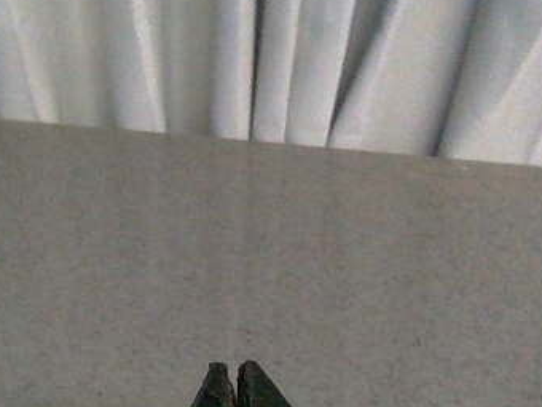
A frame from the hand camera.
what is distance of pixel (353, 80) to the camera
about 586 mm
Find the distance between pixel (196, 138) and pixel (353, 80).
about 162 mm
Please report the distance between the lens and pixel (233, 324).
about 409 mm
